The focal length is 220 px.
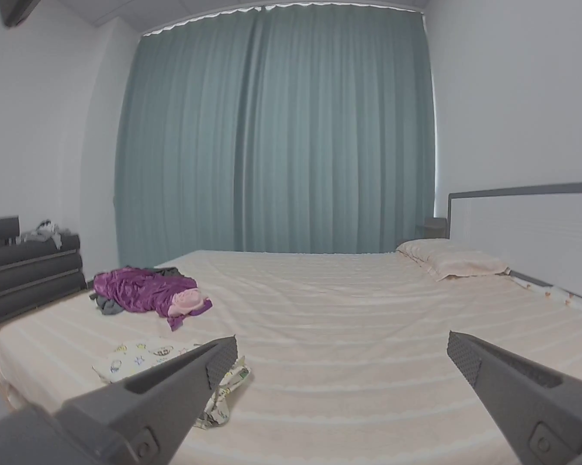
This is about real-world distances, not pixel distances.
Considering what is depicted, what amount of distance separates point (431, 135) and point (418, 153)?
0.220 meters

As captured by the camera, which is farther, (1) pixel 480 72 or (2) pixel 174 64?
(2) pixel 174 64

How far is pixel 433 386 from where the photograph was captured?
0.311 metres

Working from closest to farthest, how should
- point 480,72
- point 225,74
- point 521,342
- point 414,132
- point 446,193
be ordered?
point 521,342 → point 480,72 → point 446,193 → point 414,132 → point 225,74

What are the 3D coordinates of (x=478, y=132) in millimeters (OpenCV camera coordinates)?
(1157, -647, 1026)

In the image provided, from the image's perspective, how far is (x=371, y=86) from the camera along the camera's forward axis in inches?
66.40

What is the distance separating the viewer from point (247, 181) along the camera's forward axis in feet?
6.436

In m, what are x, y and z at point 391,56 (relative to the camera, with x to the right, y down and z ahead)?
(0.873, -1.676, 1.610)

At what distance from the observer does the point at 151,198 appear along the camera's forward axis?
2176mm

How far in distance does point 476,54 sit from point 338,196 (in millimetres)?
1508

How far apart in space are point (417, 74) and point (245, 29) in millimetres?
1791

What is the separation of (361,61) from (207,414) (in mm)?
2436

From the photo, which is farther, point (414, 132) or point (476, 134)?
point (414, 132)

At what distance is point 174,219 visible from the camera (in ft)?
7.075

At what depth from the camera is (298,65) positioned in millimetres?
1784

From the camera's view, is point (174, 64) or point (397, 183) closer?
point (397, 183)

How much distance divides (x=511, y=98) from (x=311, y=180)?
60.63 inches

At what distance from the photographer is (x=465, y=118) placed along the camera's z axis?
1.147 m

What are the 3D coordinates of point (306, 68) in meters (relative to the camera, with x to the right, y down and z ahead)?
(0.086, -1.509, 1.775)

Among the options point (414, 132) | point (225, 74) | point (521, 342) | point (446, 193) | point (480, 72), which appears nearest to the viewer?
point (521, 342)

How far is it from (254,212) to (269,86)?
1.155 meters

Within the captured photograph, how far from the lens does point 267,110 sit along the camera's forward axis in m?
1.870

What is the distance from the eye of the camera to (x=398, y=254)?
141.7cm
